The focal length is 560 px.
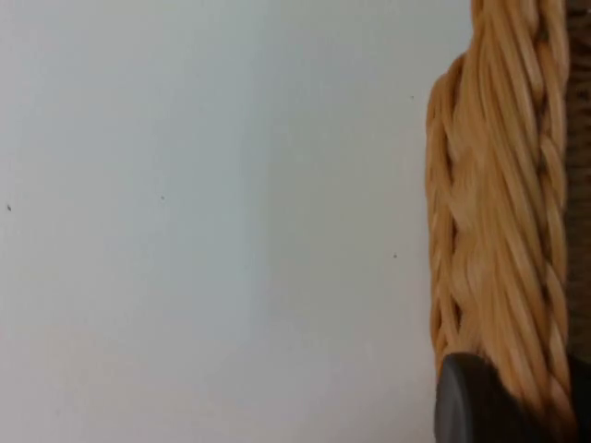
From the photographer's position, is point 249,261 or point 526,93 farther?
point 249,261

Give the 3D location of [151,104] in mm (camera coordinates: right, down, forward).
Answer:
(-40, -34, 153)

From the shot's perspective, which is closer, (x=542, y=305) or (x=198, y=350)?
(x=542, y=305)

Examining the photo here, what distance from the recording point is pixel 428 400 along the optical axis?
0.158 metres

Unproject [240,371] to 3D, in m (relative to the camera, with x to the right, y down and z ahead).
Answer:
(-0.016, 0.037, 0.151)

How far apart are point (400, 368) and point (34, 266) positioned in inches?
3.90

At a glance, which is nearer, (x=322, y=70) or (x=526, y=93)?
(x=526, y=93)

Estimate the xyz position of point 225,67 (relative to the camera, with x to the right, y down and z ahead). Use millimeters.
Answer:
(-21, -46, 160)

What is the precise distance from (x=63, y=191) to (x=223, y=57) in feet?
0.187

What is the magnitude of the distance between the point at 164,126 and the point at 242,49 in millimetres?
32

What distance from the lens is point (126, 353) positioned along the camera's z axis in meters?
0.144

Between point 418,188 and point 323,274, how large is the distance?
0.037 meters

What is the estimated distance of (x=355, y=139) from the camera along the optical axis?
0.525 feet

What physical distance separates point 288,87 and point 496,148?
2.74 inches

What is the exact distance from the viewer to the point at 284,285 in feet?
0.505

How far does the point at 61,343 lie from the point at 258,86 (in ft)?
0.281

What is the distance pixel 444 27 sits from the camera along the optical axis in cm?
16.7

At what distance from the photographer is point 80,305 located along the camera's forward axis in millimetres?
142

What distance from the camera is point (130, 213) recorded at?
14.8 cm

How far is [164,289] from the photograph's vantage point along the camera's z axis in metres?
0.148

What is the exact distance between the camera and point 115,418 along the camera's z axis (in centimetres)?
14.1
